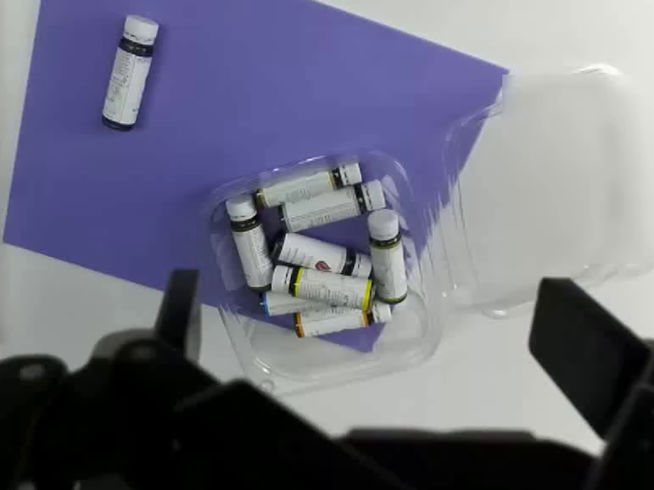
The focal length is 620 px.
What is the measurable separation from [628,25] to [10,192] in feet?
1.547

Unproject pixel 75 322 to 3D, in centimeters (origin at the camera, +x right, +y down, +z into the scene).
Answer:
(-22.4, 7.0, 53.7)

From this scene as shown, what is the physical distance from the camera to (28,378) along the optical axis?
0.100 metres

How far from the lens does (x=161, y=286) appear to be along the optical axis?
1.710 feet

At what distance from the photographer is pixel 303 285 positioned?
0.486 m

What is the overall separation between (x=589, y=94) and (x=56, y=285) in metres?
0.447

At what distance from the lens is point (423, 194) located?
495 mm

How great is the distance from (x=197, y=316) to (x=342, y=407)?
46.7cm

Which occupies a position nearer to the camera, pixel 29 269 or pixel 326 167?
pixel 326 167

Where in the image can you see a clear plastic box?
[336,367]

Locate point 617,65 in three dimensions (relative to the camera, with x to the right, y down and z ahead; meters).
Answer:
(0.202, -0.126, 0.459)

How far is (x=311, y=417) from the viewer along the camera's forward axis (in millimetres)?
595

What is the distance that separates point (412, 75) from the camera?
0.451 m

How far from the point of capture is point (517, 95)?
464 millimetres

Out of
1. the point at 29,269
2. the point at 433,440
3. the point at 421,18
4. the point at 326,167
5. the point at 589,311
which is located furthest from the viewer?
the point at 29,269

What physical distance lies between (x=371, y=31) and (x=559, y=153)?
17.0cm

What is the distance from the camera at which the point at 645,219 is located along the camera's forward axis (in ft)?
1.693

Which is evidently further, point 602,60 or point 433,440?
point 602,60
